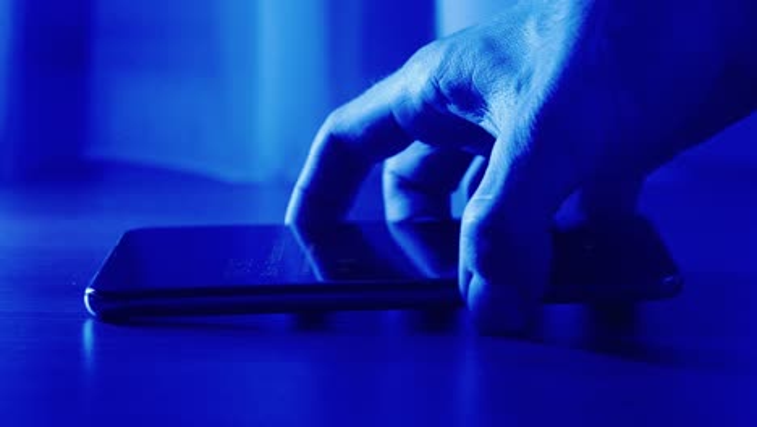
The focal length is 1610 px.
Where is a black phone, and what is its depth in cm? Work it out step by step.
Pixel: (351, 270)
Opposite edges: (89, 285), (672, 261)
Span in pixels = √((672 − 89)² + (285 − 261)²) = 583 px
Physical span ≈ 15.2 cm
Depth = focal length × physical span / span in pixels = 1610 × 15.2 / 583 = 42.0 cm
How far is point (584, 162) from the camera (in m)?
0.39
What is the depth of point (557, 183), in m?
0.39
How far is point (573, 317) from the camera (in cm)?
40.3
